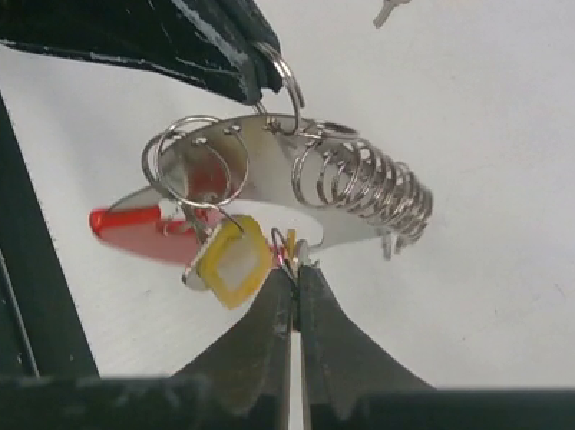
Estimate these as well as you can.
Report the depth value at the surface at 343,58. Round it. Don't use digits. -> Forty-three centimetres.
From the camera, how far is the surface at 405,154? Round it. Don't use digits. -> Thirty-eight centimetres.
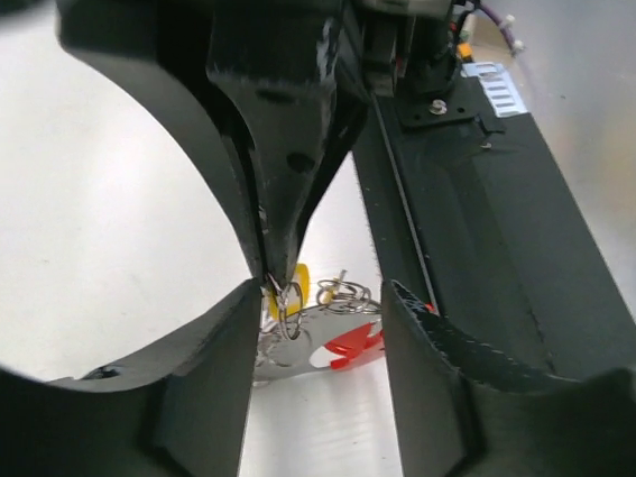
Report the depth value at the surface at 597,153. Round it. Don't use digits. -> Thirty-seven centimetres.
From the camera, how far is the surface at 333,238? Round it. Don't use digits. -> Thirty-five centimetres.
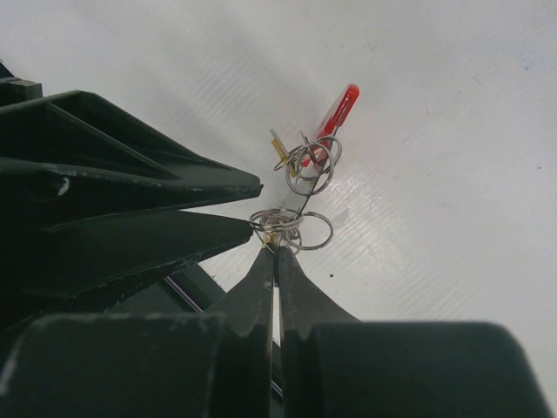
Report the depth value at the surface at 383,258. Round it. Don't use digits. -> Twenty-nine centimetres.
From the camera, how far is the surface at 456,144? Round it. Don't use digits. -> Twenty-seven centimetres.
